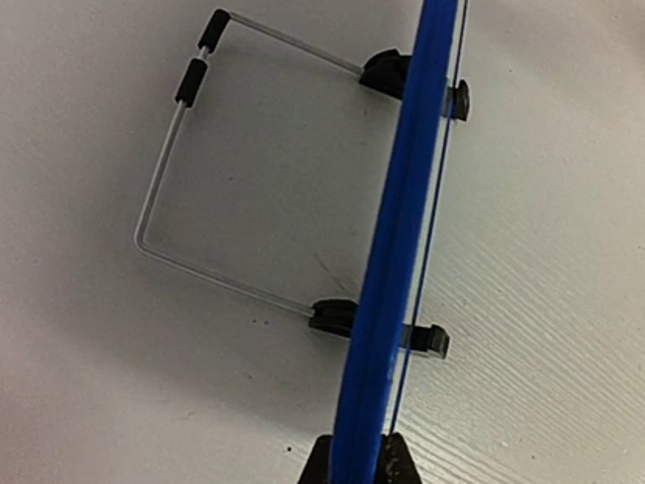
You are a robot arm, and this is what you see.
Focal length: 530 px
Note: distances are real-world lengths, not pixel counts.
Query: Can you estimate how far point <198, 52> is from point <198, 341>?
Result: My estimate is 16.9 cm.
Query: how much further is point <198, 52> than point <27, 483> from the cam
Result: It's 8.7 cm farther away.
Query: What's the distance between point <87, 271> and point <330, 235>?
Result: Just about 13.1 cm.
